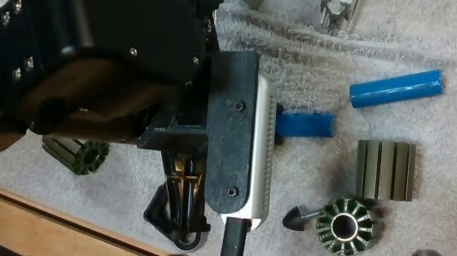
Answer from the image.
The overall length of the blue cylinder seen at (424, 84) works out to 6.5 centimeters.
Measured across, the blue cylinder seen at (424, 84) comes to 1.7 centimeters.
